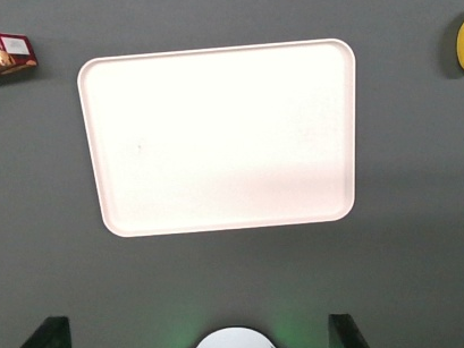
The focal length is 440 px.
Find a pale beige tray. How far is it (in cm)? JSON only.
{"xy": [216, 137], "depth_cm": 62.3}
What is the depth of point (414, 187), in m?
0.648
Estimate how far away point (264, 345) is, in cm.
72.7
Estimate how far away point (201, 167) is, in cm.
63.4
